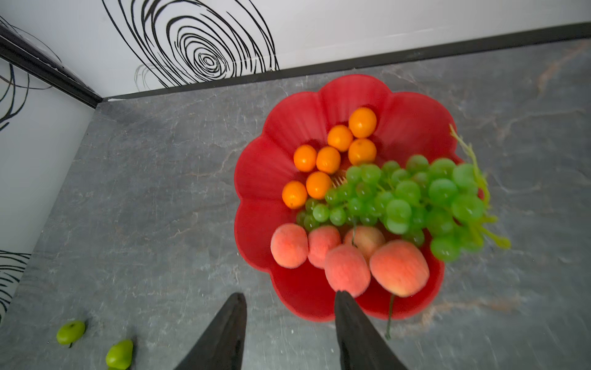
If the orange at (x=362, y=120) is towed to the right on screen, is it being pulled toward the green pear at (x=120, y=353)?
no
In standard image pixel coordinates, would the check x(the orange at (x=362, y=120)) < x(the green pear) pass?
no
